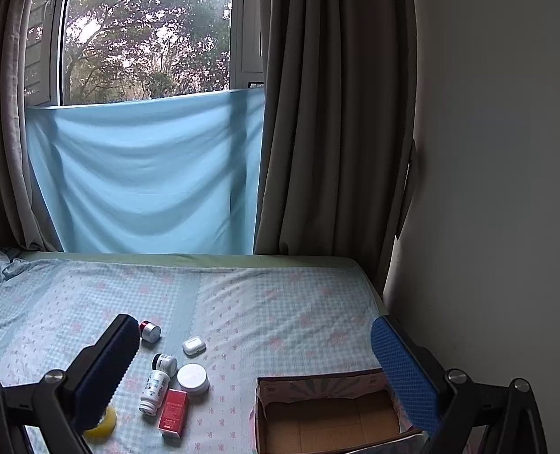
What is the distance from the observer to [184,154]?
3.505 feet

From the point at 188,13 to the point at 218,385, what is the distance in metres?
1.336

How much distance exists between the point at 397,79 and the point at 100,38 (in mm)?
1258

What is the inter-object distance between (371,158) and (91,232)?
133.1 centimetres

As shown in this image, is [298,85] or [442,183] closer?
[442,183]

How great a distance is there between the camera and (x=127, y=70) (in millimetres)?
909

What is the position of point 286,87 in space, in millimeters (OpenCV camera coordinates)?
(30, -454, 804)

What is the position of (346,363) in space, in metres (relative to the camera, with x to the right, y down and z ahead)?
(0.175, 0.339, 0.610)

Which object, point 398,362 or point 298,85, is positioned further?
point 298,85

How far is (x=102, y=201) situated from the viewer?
42.95 inches

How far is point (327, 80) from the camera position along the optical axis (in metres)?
0.809

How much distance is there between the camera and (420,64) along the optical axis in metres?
0.734

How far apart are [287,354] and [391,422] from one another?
1.037ft

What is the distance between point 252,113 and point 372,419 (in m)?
1.098

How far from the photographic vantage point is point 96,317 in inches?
25.88

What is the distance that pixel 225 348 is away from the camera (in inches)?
25.12

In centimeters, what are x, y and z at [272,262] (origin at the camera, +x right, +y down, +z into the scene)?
(-2.7, 13.1, 99.7)

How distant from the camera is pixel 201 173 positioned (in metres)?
1.115

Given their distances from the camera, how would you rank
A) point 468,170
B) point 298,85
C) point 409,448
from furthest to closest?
point 298,85, point 468,170, point 409,448

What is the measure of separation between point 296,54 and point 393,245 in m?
0.790

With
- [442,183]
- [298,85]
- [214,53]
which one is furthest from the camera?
[214,53]

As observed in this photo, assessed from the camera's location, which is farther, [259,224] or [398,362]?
[259,224]

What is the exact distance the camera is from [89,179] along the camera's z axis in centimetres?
103.9
